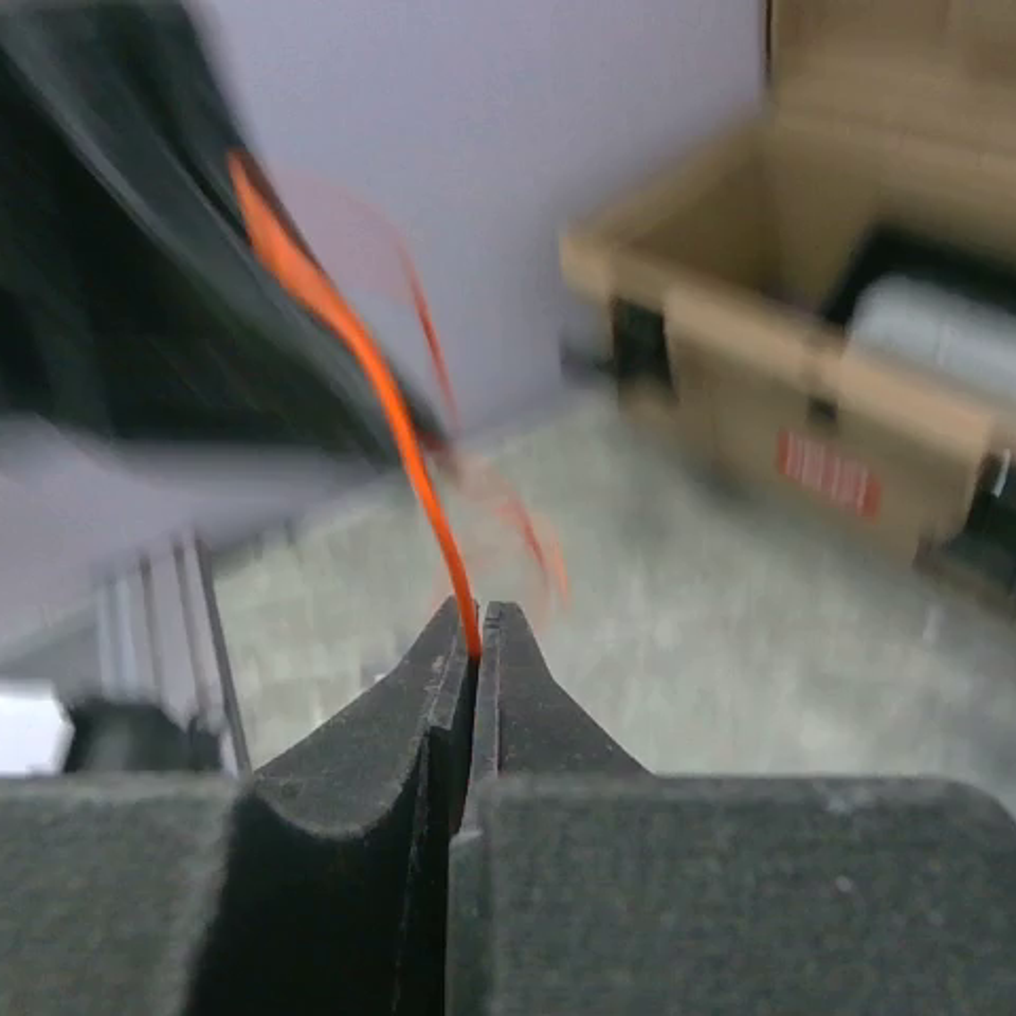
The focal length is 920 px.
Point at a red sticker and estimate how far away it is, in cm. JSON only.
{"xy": [807, 460], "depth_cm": 59.6}
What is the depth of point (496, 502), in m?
0.722
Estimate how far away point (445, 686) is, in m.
0.102
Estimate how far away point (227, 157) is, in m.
0.197
